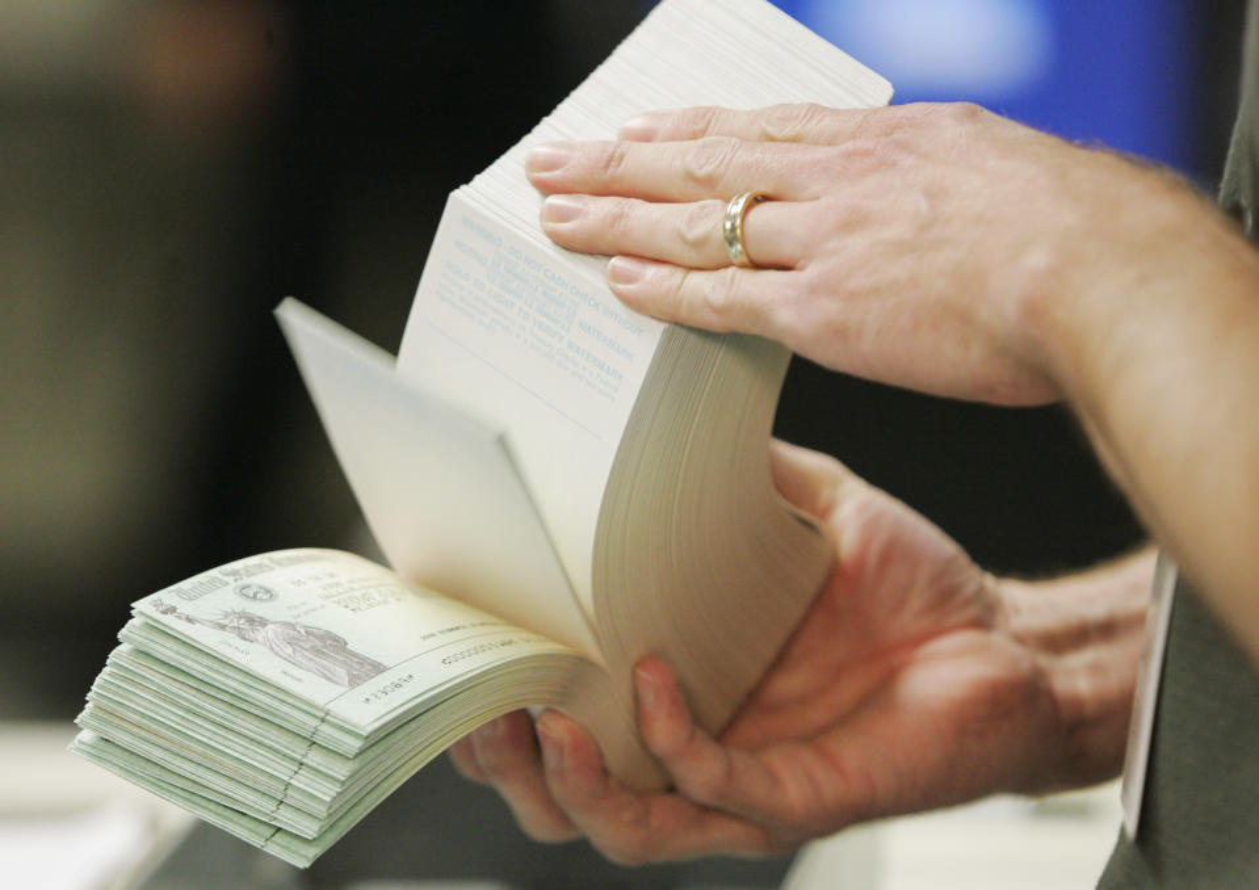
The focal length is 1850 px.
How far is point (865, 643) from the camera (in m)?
0.603
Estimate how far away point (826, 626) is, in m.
0.602
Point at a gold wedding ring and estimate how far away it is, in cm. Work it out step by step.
Location: (737, 226)
Edges: (734, 264), (745, 192)
Span in pixels = √((745 − 734)² + (264 − 192)²) = 73 px
True span ≈ 1.8 cm
Distance from the camera = focal length × true span / span in pixels = 1850 × 1.8 / 73 = 45.6 cm
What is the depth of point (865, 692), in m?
0.601
